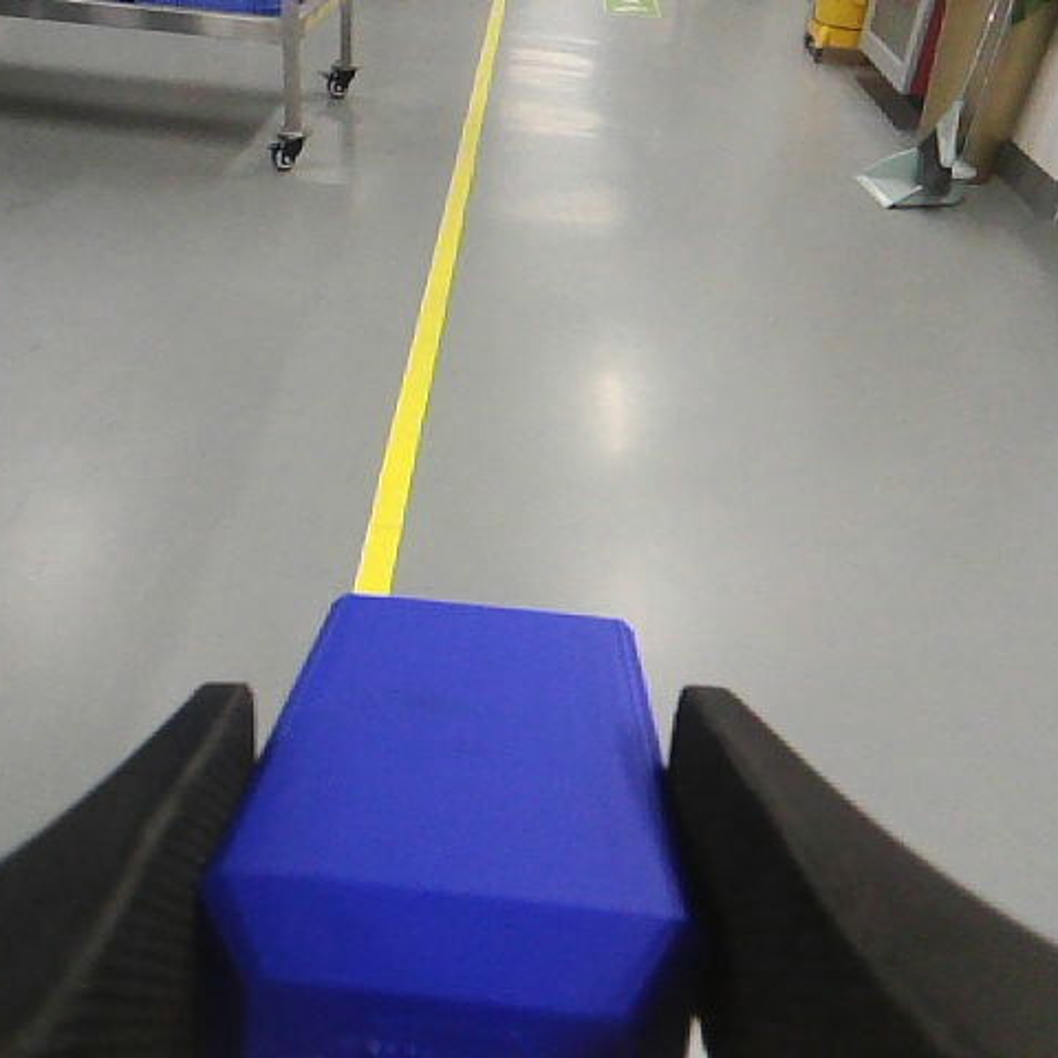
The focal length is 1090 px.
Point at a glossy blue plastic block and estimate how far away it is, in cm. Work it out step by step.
Pixel: (441, 880)
Opposite edges: (236, 827), (666, 827)
Size in the image = 666 − 236 = 430 px
Physical size ≈ 4.2 cm
Depth = focal length × physical size / size in the image = 1090 × 4.2 / 430 = 10.6 cm
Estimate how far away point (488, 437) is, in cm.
202.6
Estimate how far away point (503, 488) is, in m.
1.90
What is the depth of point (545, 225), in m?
2.88
